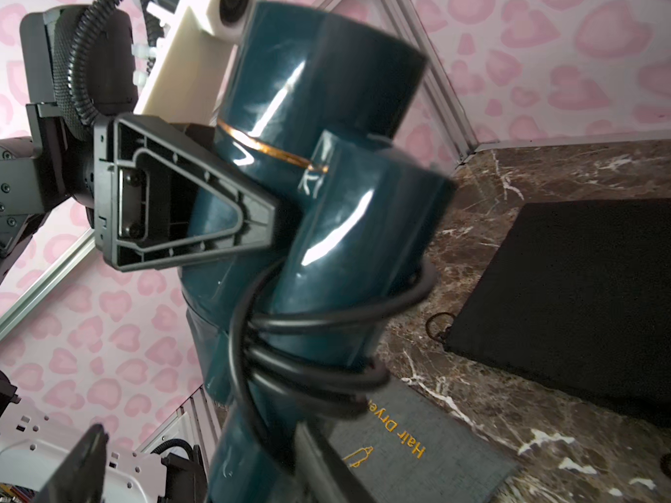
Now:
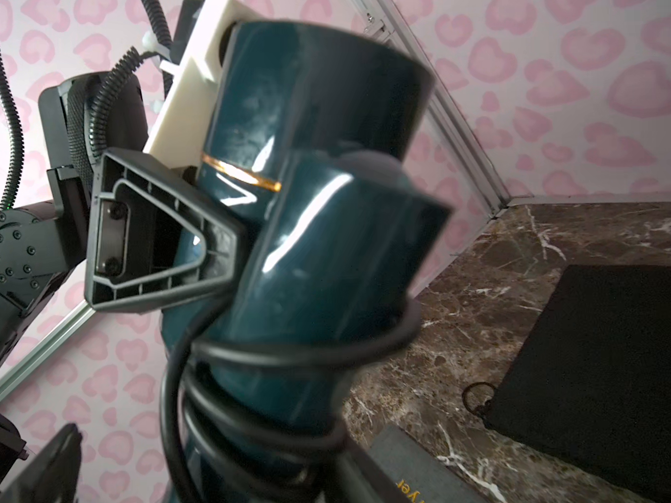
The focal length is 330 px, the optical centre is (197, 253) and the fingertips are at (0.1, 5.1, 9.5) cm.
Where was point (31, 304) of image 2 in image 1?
[9, 243]
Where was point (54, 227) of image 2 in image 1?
[31, 166]
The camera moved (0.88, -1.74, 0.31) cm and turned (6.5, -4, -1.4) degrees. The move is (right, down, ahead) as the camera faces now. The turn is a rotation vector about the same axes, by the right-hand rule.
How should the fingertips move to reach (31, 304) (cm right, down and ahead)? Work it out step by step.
In image 1: (9, 243)
Lens distortion: small, but non-square pixels can throw off triangulation
Depth by eye ≈ 26.1 cm
Right of the camera ≈ -13.2 cm
Down from the camera ≈ 3.8 cm
From the fingertips = (right, down, depth) - fingertips = (-13.2, 3.8, 26.1) - (0.1, 5.1, 9.5) = (-13.3, -1.3, 16.6) cm
Between the fingers? no
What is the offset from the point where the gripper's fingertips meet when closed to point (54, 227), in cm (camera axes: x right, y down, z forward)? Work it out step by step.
In image 1: (31, 166)
Lens distortion: small, but non-square pixels can throw off triangulation
Depth by eye ≈ 24.0 cm
Right of the camera ≈ -10.5 cm
Down from the camera ≈ -1.7 cm
From the fingertips = (right, down, depth) - fingertips = (-10.5, -1.7, 24.0) - (0.1, 5.1, 9.5) = (-10.6, -6.8, 14.5) cm
Between the fingers? no
